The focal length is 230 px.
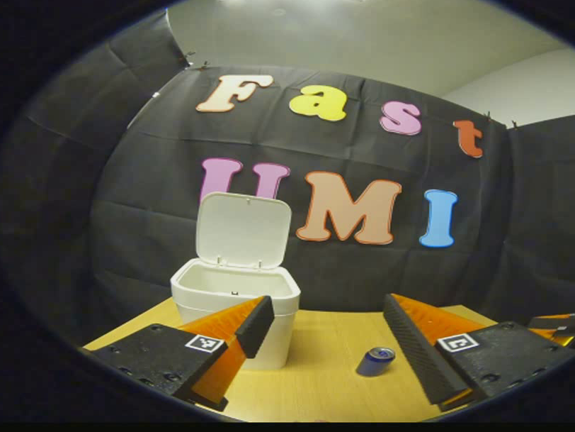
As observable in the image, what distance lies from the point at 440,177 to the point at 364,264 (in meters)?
0.501

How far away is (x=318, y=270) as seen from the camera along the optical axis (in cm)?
76.7

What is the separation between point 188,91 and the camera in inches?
31.91

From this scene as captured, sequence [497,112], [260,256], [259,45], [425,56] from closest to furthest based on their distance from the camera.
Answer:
[260,256] < [497,112] < [425,56] < [259,45]

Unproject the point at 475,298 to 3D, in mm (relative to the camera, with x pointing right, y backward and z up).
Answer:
(825, -679, -451)

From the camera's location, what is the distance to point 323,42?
1.239 meters

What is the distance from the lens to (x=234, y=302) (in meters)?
0.314

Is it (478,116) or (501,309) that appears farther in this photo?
(478,116)

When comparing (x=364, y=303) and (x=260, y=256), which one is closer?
(x=260, y=256)

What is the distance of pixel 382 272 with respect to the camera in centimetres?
75.4

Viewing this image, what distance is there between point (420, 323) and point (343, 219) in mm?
689

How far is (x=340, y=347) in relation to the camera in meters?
0.508

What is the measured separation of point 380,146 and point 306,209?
402mm

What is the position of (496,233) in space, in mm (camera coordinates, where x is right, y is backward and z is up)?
(905, -659, -100)

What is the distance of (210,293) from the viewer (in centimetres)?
31.4

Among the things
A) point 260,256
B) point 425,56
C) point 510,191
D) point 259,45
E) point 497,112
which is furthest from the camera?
point 259,45

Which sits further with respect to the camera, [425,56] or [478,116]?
[425,56]

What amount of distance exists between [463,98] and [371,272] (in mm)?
1796

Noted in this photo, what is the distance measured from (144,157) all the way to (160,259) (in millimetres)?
474

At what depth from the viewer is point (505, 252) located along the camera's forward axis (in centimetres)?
64.2

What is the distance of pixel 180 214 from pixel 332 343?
70.6 centimetres

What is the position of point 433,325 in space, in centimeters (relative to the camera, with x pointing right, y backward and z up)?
(6.9, -8.1, -6.5)

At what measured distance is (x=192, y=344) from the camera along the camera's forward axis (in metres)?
0.074
